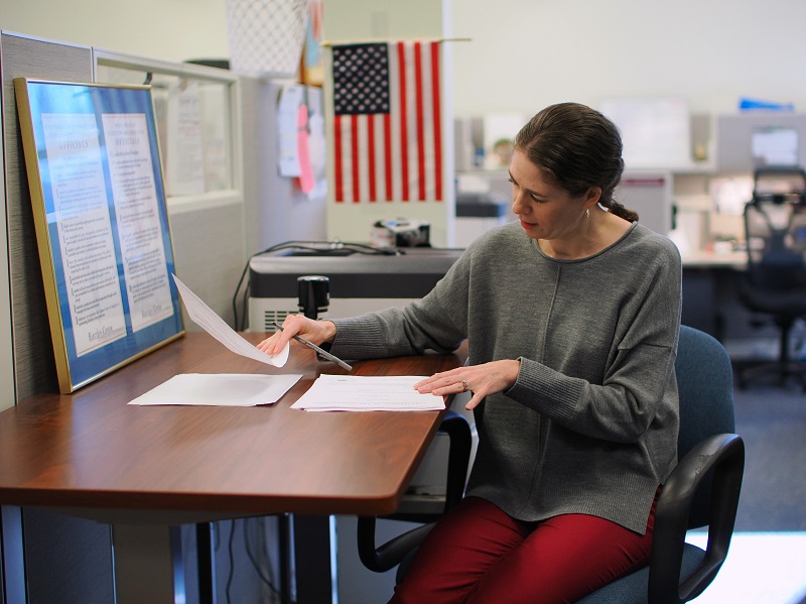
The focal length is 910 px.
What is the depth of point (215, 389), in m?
1.44
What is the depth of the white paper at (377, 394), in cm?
139.6
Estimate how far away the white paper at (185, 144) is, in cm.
258.6
